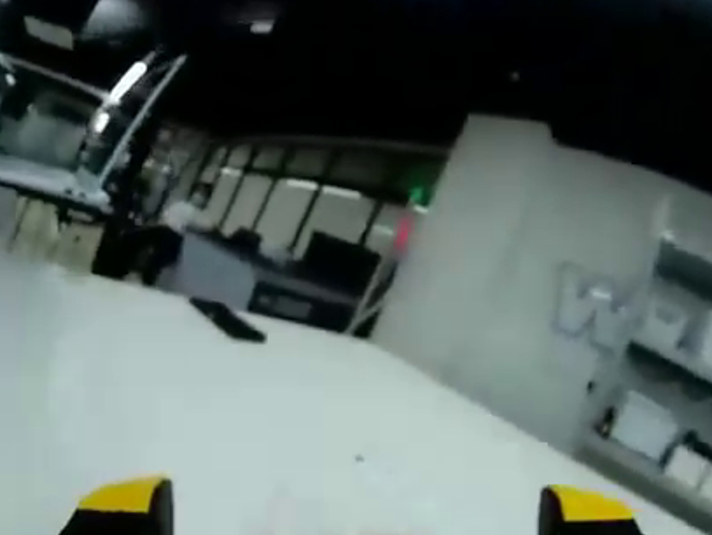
Query: Please tell me the depth of the point at (x=481, y=320) as seen from the camera. I need it in metres.
Result: ~2.50 metres
Query: If you measured from the camera, would the point at (x=88, y=319) or the point at (x=560, y=359) be closer?
Result: the point at (x=88, y=319)
Query: What depth does the camera see the point at (x=342, y=289) at? I need it in metres.
Result: ~2.75 metres
Query: Determine whether the point at (x=205, y=266) is positioned at a distance of less than 0.96 metres from the camera. Reply YES or NO.
Result: NO
Query: Report the depth value at the point at (x=574, y=348). I need it in metres.
Result: ~2.14 metres
Query: How far away from the viewer does the point at (x=165, y=228) sit? I need it in metres.
Result: ~2.76 metres
